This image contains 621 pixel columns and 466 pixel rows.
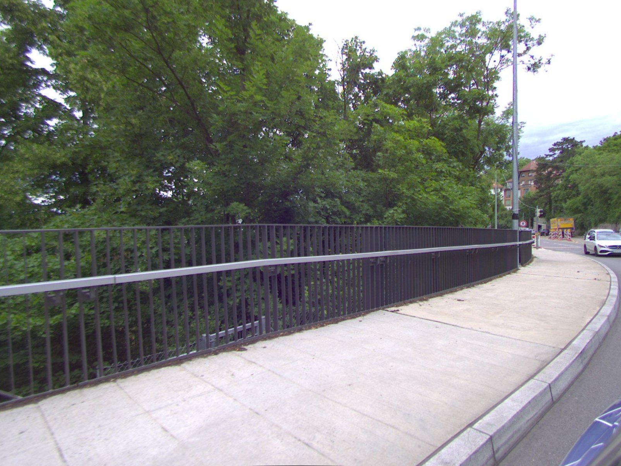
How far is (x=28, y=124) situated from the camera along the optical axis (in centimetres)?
1398

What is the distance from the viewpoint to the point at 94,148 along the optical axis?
992 centimetres

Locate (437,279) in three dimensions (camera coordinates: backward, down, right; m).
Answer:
(-7.79, 0.90, 2.54)

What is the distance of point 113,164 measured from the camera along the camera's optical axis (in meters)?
8.41

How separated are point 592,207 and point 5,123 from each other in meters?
81.1

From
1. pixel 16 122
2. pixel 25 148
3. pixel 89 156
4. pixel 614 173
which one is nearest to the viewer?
pixel 89 156

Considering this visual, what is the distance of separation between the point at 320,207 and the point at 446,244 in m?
3.49

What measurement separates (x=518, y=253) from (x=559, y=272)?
54.0 inches

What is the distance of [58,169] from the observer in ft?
44.2

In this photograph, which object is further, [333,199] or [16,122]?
[16,122]

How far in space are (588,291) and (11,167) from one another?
57.6 feet

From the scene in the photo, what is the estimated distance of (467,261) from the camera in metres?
8.94

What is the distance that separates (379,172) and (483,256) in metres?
3.81

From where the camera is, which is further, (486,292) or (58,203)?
(58,203)

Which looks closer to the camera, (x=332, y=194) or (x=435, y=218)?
(x=435, y=218)

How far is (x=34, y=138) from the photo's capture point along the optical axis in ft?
47.1

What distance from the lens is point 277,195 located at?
25.0ft

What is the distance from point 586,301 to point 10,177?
15.9 m

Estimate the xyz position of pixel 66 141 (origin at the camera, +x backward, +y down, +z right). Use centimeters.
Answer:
(-913, -213, -592)

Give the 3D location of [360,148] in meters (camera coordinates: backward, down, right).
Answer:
(-17.02, -3.57, 2.20)

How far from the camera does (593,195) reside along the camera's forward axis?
225ft

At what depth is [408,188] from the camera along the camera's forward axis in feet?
36.6

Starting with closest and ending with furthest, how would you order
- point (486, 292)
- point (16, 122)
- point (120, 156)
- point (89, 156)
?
point (120, 156) < point (486, 292) < point (89, 156) < point (16, 122)
